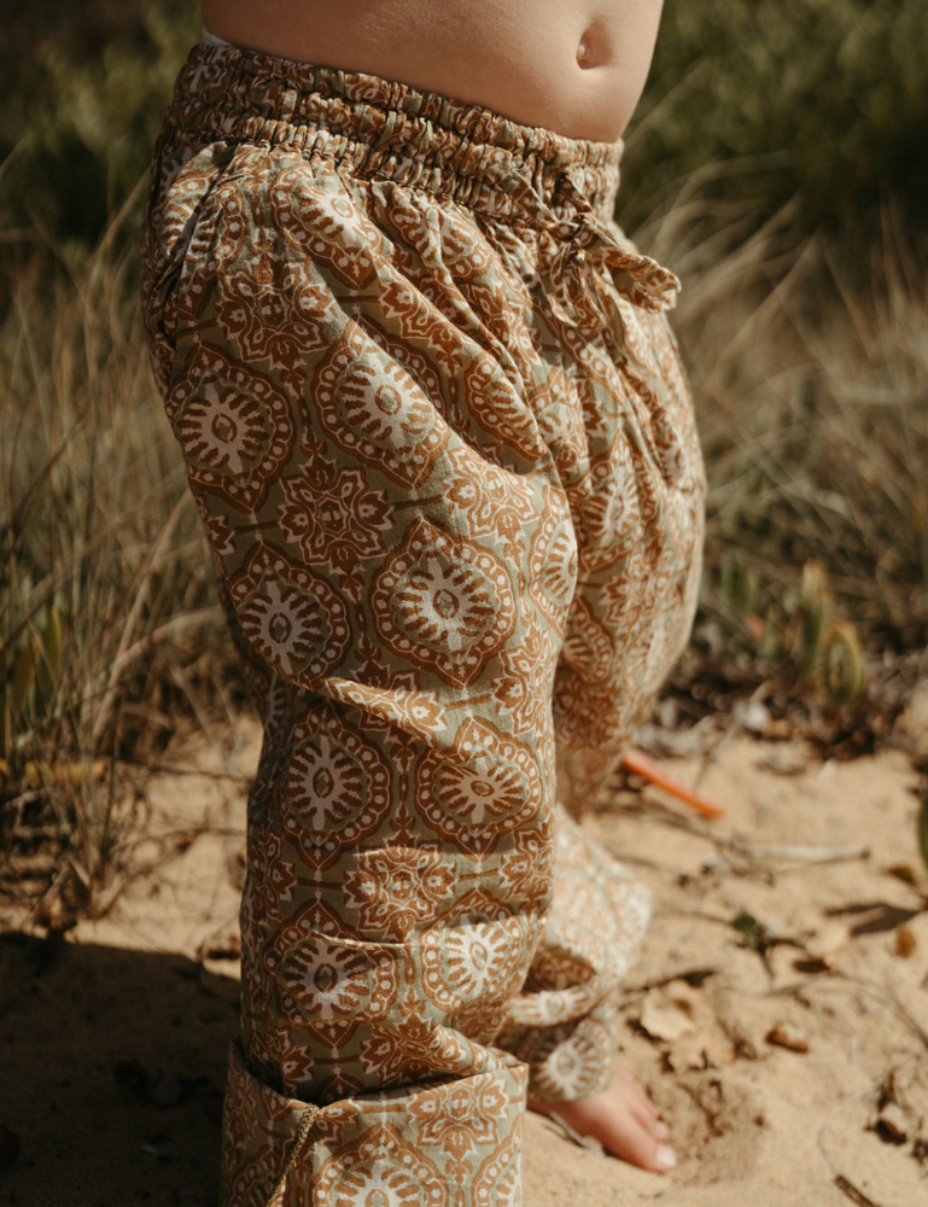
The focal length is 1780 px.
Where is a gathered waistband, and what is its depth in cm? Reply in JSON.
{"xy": [396, 134], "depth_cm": 62.4}
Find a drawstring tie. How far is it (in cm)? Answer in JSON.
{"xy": [591, 260], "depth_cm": 66.3}
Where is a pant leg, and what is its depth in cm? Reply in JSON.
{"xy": [381, 617], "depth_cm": 62.3}
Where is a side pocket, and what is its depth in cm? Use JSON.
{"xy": [175, 222], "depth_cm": 62.5}
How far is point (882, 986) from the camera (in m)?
0.900
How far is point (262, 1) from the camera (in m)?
0.627
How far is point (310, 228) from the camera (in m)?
0.604
